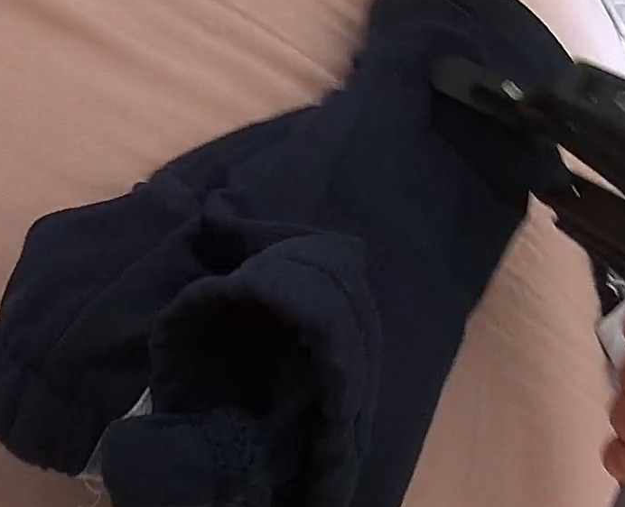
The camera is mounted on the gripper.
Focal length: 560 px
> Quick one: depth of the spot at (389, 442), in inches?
6.4 in
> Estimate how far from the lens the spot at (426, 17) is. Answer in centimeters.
21.9 cm
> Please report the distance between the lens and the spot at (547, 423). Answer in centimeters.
25.3 cm
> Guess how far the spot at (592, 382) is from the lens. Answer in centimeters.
29.8 cm
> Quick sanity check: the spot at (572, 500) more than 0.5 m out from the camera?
No
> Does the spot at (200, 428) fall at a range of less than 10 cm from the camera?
Yes
